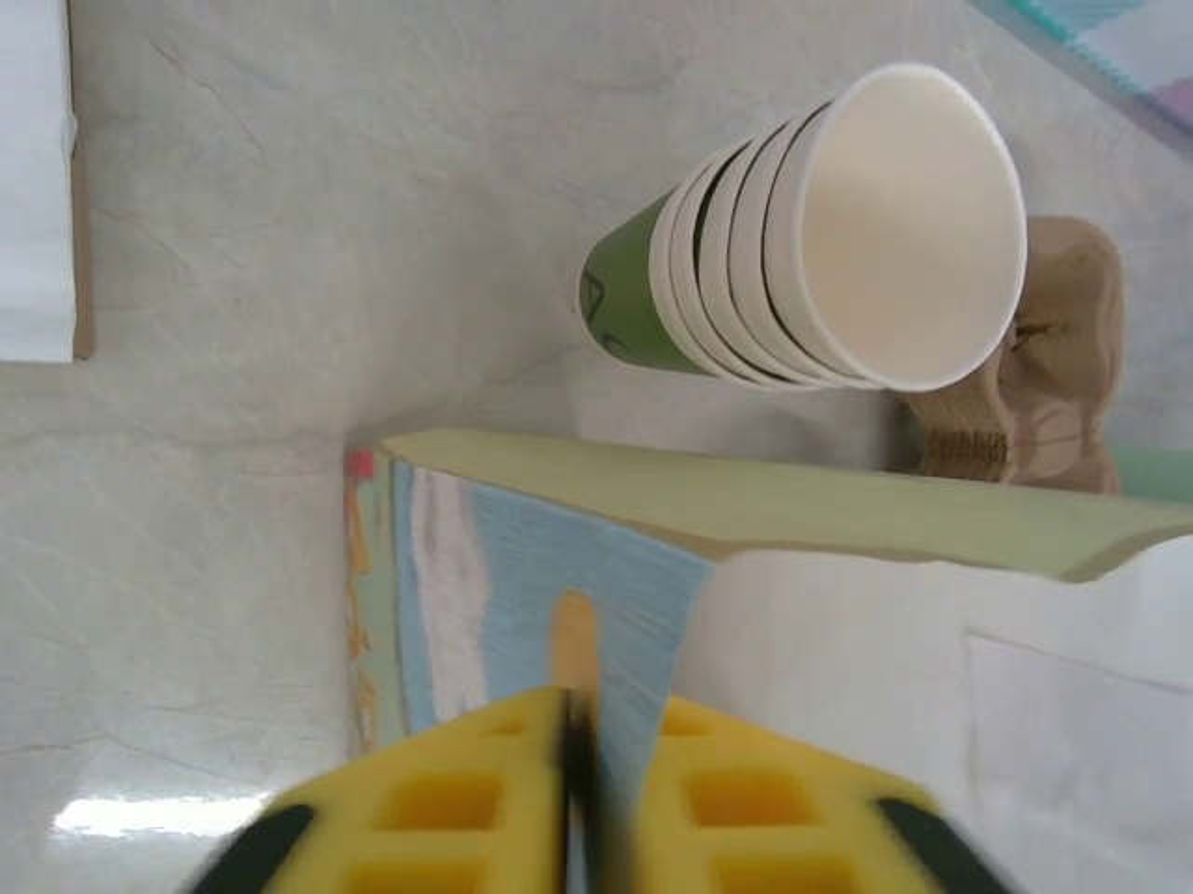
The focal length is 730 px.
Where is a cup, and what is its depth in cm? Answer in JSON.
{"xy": [897, 218], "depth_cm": 22.4}
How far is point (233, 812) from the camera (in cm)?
30.0
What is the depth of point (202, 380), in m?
0.283
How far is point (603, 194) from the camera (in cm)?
34.5
